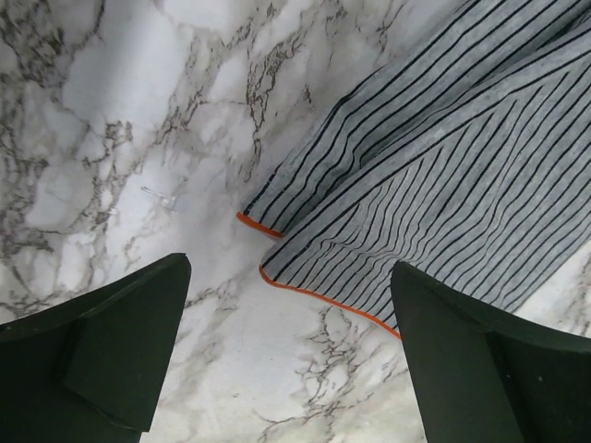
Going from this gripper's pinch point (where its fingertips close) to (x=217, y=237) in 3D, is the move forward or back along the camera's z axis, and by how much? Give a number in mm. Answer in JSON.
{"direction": "forward", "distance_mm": 31}

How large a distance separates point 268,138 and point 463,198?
0.102 meters

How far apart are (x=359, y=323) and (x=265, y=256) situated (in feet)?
0.224

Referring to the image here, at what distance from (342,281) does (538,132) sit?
12.1 cm

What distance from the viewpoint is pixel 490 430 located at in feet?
0.244

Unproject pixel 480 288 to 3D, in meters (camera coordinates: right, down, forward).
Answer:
(0.103, 0.035, 0.203)

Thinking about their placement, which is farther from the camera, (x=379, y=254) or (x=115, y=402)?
(x=379, y=254)

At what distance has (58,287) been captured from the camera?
0.182 metres

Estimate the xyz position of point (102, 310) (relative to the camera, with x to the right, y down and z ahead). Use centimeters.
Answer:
(-4.8, 2.1, 8.7)

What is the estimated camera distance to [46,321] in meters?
0.079

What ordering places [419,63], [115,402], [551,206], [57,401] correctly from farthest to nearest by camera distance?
1. [551,206]
2. [419,63]
3. [115,402]
4. [57,401]

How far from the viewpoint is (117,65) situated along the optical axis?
150 mm

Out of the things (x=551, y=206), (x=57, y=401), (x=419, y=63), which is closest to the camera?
(x=57, y=401)

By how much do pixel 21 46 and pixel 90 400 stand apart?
14.3 cm

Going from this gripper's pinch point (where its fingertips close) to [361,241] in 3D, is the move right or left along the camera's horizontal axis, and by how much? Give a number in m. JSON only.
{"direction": "right", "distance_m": 0.039}

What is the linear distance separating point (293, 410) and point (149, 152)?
6.79 inches

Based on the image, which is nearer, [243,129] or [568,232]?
[243,129]

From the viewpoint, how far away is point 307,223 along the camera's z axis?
178 millimetres

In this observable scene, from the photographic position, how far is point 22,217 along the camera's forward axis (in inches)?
6.62

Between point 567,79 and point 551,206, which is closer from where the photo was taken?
point 567,79

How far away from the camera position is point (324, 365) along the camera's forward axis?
214mm

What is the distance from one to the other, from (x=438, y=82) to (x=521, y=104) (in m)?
0.042

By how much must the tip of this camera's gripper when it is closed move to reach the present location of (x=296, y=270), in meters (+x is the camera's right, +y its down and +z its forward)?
(0.006, 0.005, 0.040)

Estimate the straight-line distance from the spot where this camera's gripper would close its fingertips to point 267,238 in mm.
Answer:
36

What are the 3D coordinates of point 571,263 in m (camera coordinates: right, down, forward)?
(0.155, 0.021, 0.203)

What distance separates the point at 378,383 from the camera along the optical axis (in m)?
0.222

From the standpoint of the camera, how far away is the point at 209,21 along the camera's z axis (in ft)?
0.482
